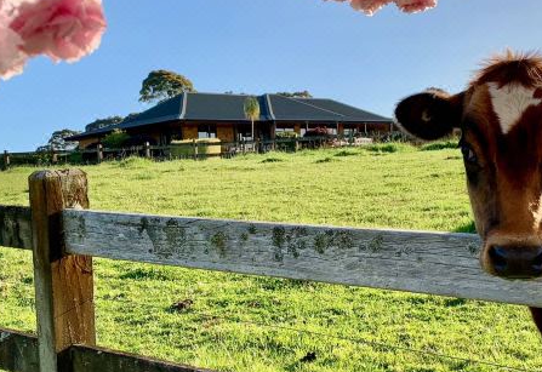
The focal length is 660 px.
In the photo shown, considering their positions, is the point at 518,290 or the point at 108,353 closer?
the point at 518,290

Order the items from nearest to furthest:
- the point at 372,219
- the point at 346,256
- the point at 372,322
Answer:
the point at 346,256
the point at 372,322
the point at 372,219

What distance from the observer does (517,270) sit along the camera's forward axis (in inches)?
77.0

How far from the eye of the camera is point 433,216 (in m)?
9.95

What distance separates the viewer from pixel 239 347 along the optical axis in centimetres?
515

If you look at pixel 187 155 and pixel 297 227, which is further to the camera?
pixel 187 155

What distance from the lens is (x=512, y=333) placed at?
202 inches

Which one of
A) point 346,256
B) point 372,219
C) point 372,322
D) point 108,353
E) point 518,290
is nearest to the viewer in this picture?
point 518,290

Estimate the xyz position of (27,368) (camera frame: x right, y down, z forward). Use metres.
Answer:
(-1.28, 0.97, 3.54)

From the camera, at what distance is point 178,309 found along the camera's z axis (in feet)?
20.9

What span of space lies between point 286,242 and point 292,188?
42.4ft

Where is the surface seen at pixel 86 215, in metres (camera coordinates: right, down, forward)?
(-0.90, 0.15, 3.32)

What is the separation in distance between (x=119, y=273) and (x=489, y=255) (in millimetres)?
6645

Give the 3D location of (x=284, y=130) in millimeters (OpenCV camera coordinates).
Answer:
(1212, -4681, 56291)

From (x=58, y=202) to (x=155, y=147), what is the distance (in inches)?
1339

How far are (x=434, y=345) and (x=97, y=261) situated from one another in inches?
202

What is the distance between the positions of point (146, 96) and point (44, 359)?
77009mm

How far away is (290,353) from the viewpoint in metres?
5.00

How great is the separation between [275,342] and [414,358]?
112cm

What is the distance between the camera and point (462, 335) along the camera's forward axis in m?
5.20

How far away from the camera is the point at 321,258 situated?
249 cm

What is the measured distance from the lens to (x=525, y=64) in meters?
2.42
